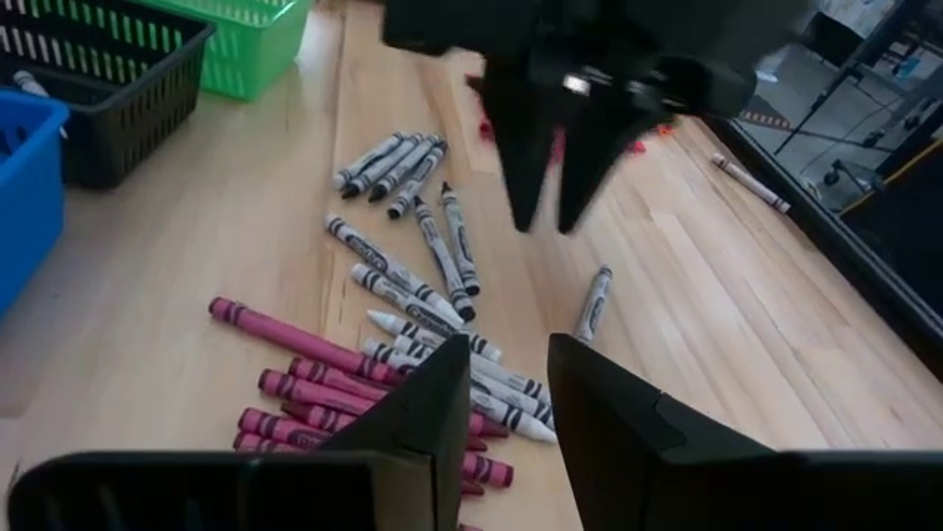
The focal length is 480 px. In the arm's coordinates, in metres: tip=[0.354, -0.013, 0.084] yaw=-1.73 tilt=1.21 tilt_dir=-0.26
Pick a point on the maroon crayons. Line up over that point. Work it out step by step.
Maroon crayons: at (318, 387)
Spot straight below the gripper: (428, 507)
Gap right in the image ≈ -0.047 m
Gap up in the image ≈ 0.037 m
Image right, in the arm's axes = (cos(yaw), sin(yaw)) = (cos(-1.73), sin(-1.73)) = (-0.159, -0.987)
Image up, in the arm's axes = (-sin(yaw), cos(yaw)) = (0.987, -0.159)
Move = gap right × image right + gap up × image up = -0.047 × (-0.159, -0.987) + 0.037 × (0.987, -0.159) = (0.044, 0.041) m
New position = tip + move = (0.354, -0.013) + (0.044, 0.041) = (0.398, 0.028) m
Distance to move = √(0.044² + 0.041²) = 0.060 m
Lined up already (within 0.02 m)? 0.060 ≥ 0.02, so no
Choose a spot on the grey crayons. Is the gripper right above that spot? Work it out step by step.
Grey crayons: at (408, 192)
Spot straight below the gripper: (428, 507)
Gap right in the image ≈ -0.026 m
Gap up in the image ≈ 0.170 m
Image right, in the arm's axes = (cos(yaw), sin(yaw)) = (cos(-1.73), sin(-1.73)) = (-0.159, -0.987)
Image up, in the arm's axes = (-sin(yaw), cos(yaw)) = (0.987, -0.159)
Move = gap right × image right + gap up × image up = -0.026 × (-0.159, -0.987) + 0.170 × (0.987, -0.159) = (0.172, -0.001) m
New position = tip + move = (0.354, -0.013) + (0.172, -0.001) = (0.526, -0.014) m
Distance to move = √(0.172² + (-0.001)²) = 0.172 m
Lined up (within 0.02 m)? 0.172 ≥ 0.02, so no
